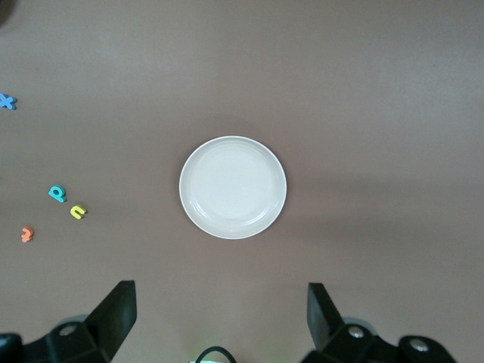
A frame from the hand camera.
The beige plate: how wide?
201 mm
